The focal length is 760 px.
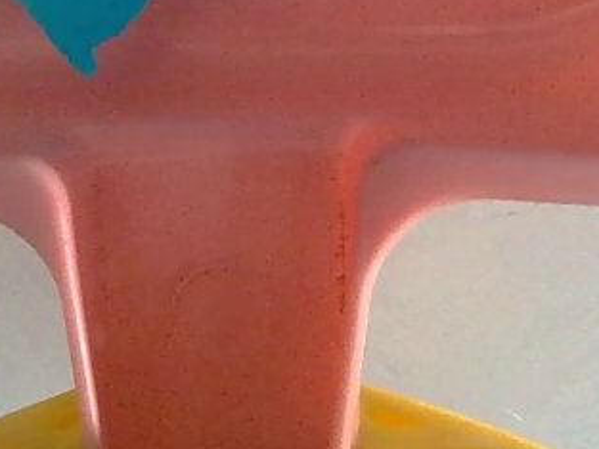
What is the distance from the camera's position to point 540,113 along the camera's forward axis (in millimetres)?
73

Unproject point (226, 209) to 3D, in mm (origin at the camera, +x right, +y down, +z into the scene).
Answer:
(-6, -1, 66)

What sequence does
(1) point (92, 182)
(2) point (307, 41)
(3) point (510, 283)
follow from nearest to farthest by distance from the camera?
(1) point (92, 182)
(2) point (307, 41)
(3) point (510, 283)

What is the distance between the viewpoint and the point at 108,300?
67 millimetres

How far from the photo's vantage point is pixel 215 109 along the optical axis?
74mm

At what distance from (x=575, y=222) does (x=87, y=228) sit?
0.079 metres

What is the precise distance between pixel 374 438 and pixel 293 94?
0.036 m

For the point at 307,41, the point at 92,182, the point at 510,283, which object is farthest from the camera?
the point at 510,283

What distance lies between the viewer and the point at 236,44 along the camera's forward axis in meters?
0.085

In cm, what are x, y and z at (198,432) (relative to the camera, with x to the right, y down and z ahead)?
(-1.0, 1.9, 7.2)

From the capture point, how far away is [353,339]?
0.069 meters

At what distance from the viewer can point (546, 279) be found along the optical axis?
0.121 metres

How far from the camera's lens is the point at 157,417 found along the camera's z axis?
0.071 meters

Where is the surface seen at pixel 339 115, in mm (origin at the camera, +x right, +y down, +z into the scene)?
(4, -10, 72)

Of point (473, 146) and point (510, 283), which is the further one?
point (510, 283)

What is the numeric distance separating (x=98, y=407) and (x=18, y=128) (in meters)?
0.027

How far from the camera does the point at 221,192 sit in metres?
0.066

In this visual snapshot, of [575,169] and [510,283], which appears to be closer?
[575,169]

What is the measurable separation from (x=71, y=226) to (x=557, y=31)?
58 millimetres

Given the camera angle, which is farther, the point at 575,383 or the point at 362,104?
the point at 575,383

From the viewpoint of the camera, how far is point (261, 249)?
6.8 cm

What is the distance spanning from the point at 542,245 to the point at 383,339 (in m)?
0.028
